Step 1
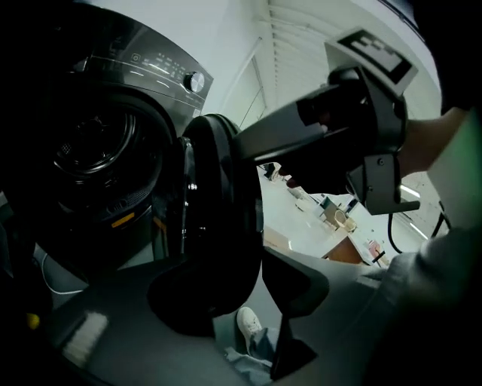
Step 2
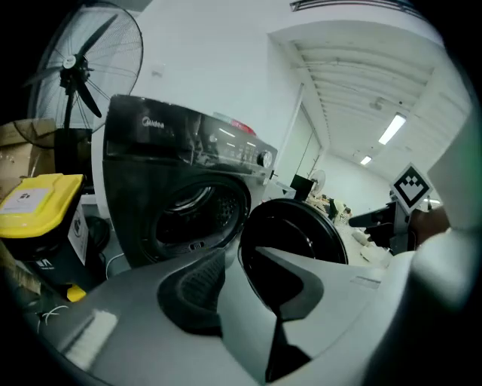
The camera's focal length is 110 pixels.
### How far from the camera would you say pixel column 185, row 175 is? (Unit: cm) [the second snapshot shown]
27.1 cm

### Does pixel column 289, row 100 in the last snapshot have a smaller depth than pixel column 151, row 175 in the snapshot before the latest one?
no

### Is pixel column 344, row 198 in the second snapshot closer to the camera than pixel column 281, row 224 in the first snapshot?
no

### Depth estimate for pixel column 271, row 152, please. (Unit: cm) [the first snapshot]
7.5 cm

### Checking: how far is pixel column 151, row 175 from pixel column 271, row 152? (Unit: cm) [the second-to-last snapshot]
49.2 cm

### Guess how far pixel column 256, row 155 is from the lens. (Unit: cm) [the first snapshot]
8.1 cm

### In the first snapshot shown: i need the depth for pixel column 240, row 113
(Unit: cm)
253.3 cm

